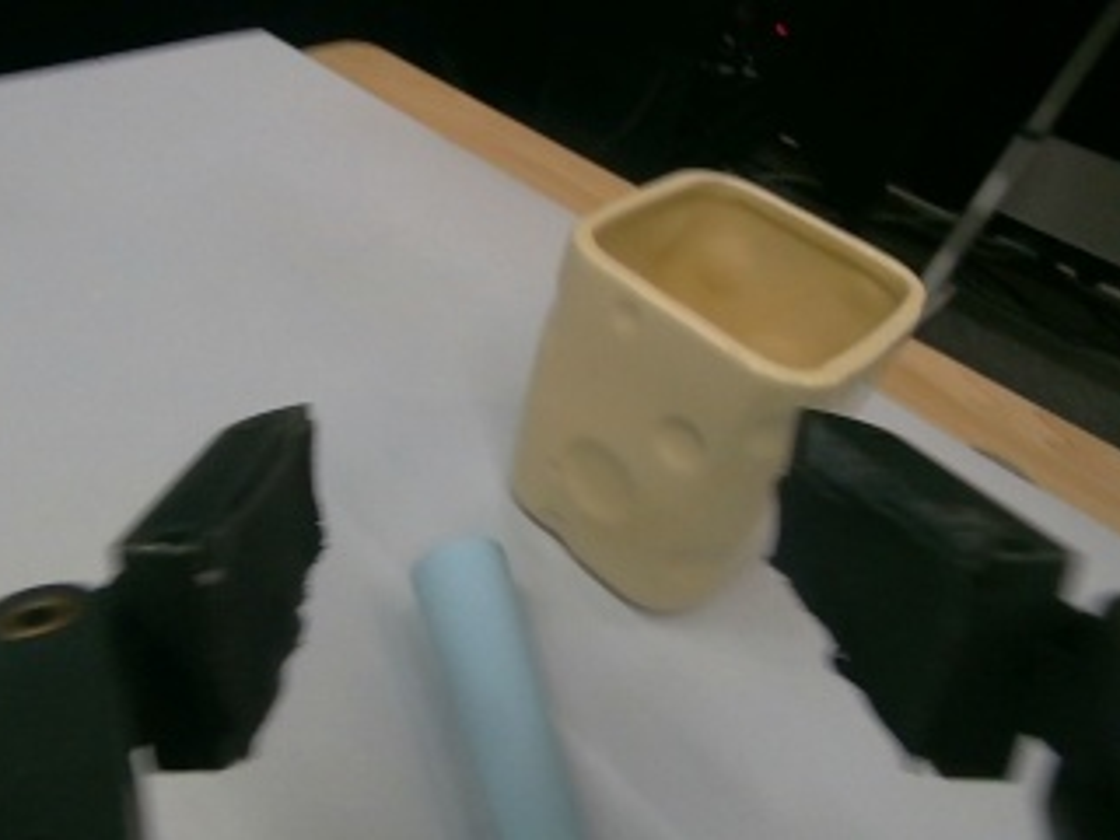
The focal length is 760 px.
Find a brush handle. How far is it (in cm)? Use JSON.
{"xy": [491, 677], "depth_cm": 21.1}
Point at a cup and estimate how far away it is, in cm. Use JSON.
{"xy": [701, 393], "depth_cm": 18.8}
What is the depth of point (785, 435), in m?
0.187
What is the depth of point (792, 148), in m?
1.941
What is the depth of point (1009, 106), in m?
1.441
